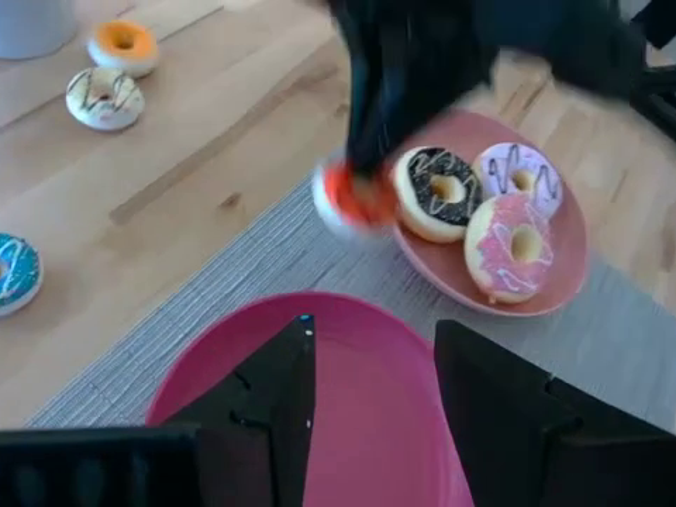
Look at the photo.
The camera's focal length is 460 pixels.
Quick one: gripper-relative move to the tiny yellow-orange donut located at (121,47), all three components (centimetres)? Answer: 18cm to the left; 9cm up; 30cm forward.
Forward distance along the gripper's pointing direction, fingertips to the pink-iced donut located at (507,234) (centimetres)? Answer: Roughly 23cm.
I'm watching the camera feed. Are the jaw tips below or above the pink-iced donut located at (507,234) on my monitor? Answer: Below.
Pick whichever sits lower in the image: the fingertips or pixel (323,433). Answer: Pixel (323,433).
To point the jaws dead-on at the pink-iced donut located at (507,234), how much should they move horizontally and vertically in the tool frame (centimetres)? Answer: 11cm to the right; 4cm down.
